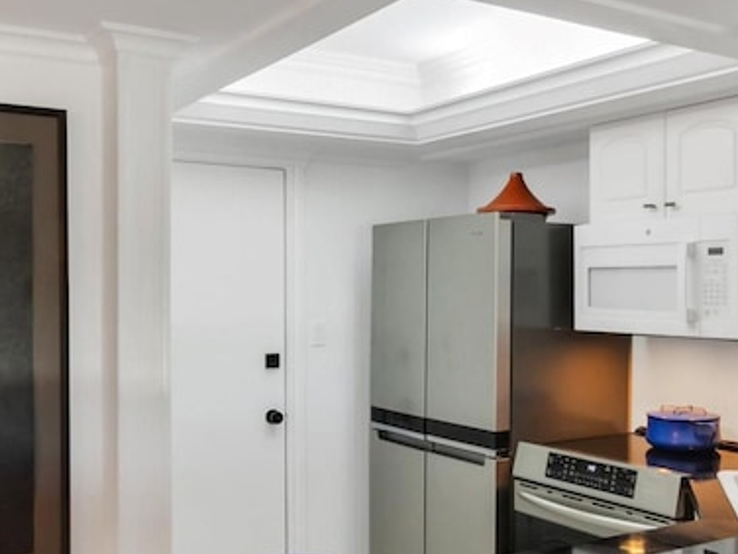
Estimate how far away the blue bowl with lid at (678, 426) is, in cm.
318.0
